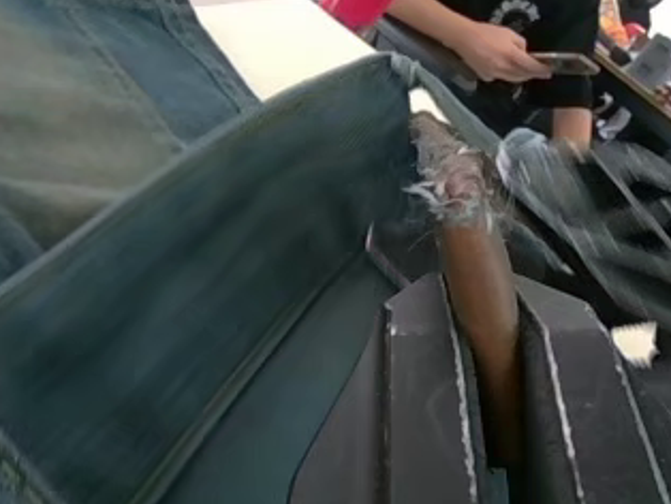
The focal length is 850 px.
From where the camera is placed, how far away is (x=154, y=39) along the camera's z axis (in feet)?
1.349

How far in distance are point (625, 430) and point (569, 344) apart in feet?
0.036

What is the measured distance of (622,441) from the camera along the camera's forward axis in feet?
0.214

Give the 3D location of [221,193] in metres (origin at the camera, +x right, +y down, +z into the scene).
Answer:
(-0.027, -0.014, 0.203)

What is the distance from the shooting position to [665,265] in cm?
13.5

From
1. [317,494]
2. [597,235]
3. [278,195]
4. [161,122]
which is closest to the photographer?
[317,494]

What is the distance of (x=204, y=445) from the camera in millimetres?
193

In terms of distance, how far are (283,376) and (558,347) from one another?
0.483 ft

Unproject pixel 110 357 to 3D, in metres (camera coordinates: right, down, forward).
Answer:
(-0.046, 0.022, 0.176)

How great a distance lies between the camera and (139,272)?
7.26 inches

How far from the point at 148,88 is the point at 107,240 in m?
0.202

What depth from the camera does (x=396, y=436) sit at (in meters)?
0.066

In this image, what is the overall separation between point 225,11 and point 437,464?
48.3 centimetres

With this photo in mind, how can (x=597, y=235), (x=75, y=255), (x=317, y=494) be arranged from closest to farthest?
(x=317, y=494), (x=597, y=235), (x=75, y=255)

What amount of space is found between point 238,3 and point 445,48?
2.493 ft

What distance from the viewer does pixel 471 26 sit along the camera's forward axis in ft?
4.054

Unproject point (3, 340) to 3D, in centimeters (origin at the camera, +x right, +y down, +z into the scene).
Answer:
(-6.1, 1.6, 16.0)

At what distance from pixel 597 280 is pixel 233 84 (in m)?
0.321

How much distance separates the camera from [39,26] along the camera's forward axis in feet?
1.162

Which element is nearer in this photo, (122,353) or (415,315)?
(415,315)

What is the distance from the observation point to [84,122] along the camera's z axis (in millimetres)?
314

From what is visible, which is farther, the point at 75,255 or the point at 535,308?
the point at 75,255

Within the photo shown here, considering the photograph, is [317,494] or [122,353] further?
[122,353]
